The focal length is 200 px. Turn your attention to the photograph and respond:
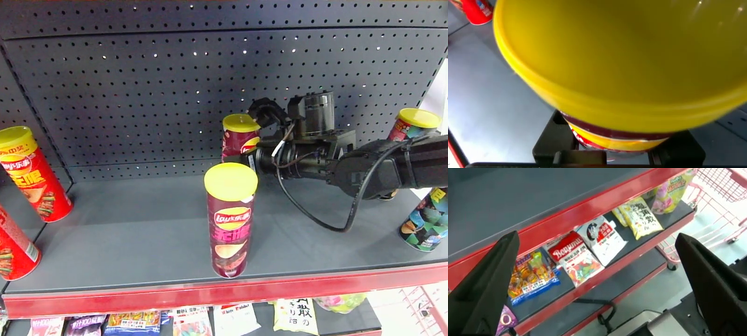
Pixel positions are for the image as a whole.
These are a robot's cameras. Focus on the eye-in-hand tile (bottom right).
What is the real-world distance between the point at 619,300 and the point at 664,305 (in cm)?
28.9

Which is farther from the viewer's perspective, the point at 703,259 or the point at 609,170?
the point at 609,170

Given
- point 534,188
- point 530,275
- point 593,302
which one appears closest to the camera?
point 534,188

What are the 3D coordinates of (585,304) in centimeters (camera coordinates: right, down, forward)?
(-7.0, 28.3, 109.4)

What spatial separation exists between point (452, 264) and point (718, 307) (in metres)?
0.295

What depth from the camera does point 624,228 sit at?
83.2 cm

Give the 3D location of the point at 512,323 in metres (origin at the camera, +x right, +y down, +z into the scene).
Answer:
(-0.260, 0.219, 0.604)

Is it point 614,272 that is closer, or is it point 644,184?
point 644,184

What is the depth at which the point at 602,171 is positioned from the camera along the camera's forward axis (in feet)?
1.224

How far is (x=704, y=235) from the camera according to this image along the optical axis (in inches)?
59.47

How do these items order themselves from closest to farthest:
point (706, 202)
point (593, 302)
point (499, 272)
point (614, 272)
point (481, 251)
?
point (499, 272)
point (481, 251)
point (614, 272)
point (593, 302)
point (706, 202)

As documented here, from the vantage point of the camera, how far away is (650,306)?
1236 mm

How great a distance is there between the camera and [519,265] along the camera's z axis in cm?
66.7

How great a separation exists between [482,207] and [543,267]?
392 millimetres

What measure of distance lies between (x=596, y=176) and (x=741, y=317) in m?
0.333

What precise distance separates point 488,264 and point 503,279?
0.011 m

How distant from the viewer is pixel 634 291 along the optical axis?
4.138 feet

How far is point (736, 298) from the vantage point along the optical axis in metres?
0.083

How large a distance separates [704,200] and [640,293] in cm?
94.4

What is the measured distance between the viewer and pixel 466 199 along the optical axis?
313 millimetres

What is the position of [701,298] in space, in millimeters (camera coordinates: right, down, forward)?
(51, 23, 104)

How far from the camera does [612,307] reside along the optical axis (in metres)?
1.180

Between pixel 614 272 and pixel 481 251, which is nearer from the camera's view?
pixel 481 251
